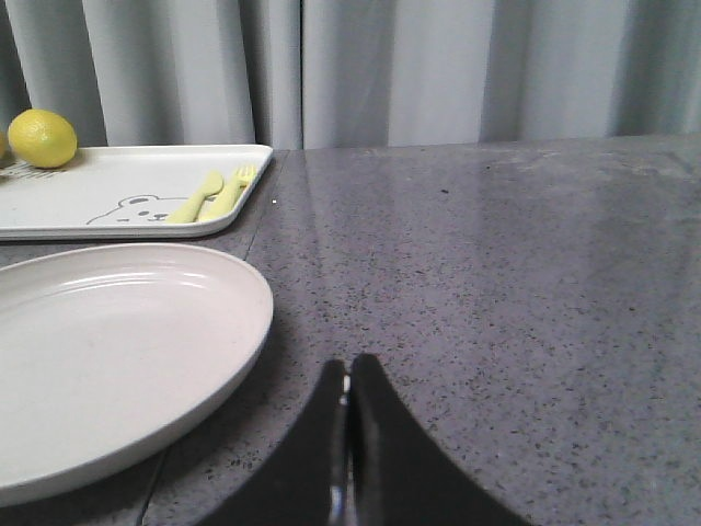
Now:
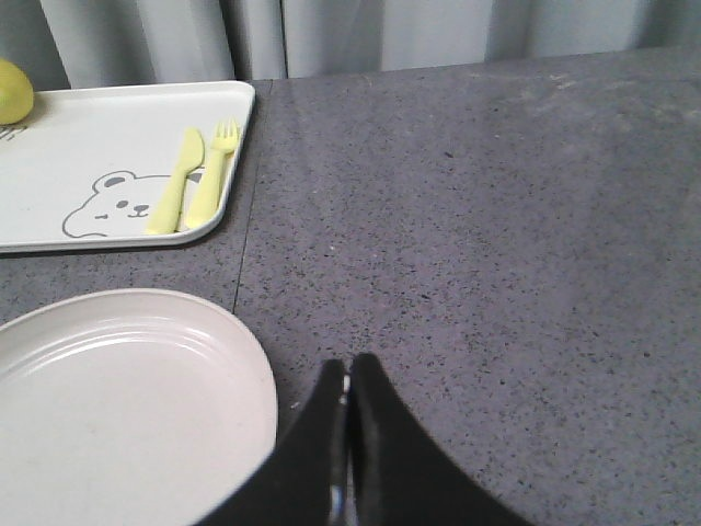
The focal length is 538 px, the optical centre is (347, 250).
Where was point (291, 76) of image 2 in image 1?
[306, 148]
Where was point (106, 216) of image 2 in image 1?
[128, 219]
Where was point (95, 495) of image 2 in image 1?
[87, 388]
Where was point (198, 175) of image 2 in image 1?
[214, 198]
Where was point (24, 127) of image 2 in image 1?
[63, 171]
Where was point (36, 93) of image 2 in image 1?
[79, 148]
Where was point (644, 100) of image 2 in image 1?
[622, 163]
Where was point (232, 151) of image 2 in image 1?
[248, 184]
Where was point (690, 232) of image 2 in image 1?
[670, 236]
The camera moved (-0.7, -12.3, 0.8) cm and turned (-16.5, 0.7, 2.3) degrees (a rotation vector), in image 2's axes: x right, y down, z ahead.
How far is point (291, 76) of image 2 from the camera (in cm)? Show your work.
Same point in image 1: (306, 148)
Lens distortion: small
With the camera's turn undone = (306, 148) rotated by (16.5, -0.7, -2.3) degrees = (287, -25)
Parallax in y = -25 - 76 = -101 px
Pixels from centre = -25 - 250 = -275 px
Depth = (focal length × move down - pixels from centre × move ahead) / parallax = (538 × (-12.3) - (-275) × 0.8) / (-101) = (-6617.4 - (-220)) / (-101) = -6397.4 / (-101) = 63.3 cm
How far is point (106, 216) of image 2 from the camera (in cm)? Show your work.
Same point in image 1: (128, 219)
Lens distortion: small
With the camera's turn undone = (128, 219) rotated by (16.5, -0.7, -2.3) degrees = (103, 66)
Parallax in y = 66 - 216 = -150 px
Pixels from centre = 66 - 250 = -184 px
Depth = (focal length × move down - pixels from centre × move ahead) / parallax = (538 × (-12.3) - (-184) × 0.8) / (-150) = (-6617.4 - (-147.2)) / (-150) = -6470.2 / (-150) = 43.1 cm
